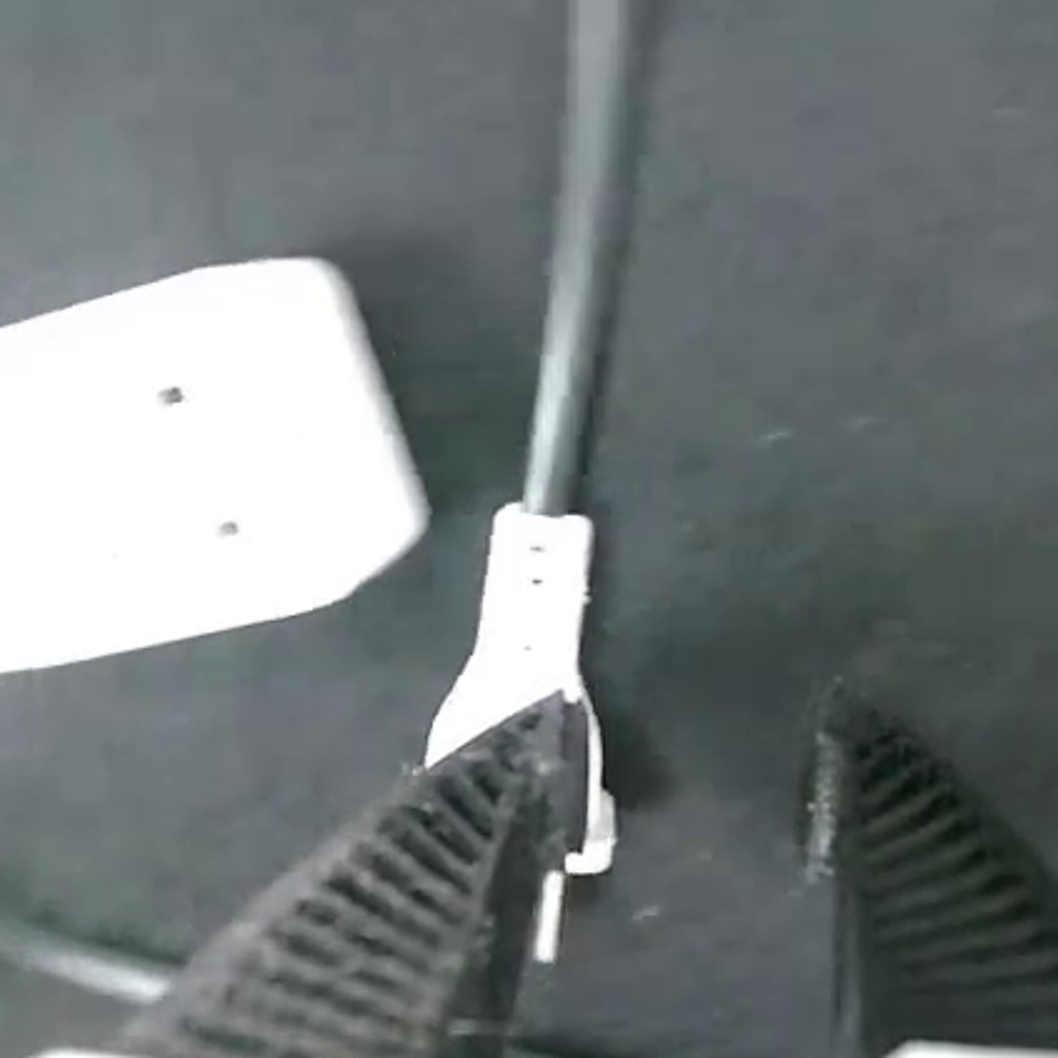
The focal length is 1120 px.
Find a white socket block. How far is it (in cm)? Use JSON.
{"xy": [123, 471], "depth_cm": 10.7}
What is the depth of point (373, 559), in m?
0.11
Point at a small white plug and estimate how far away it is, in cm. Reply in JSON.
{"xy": [523, 646], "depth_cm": 13.0}
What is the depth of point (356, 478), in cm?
10.8
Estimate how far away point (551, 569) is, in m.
0.13
